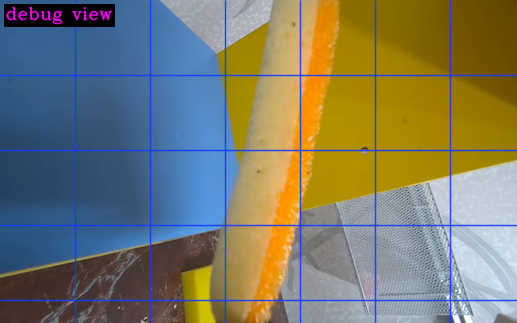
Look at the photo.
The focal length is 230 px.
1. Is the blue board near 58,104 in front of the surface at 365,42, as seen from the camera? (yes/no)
yes
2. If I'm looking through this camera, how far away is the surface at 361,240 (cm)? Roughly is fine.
roughly 61 cm
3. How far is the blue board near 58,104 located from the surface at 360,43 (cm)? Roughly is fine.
roughly 24 cm
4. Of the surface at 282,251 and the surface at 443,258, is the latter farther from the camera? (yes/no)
yes
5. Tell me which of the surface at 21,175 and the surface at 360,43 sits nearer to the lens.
the surface at 21,175
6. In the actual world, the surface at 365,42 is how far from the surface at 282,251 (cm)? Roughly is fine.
roughly 22 cm
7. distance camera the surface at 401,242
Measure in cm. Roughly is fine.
roughly 57 cm
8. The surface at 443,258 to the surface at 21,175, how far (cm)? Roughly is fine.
roughly 68 cm
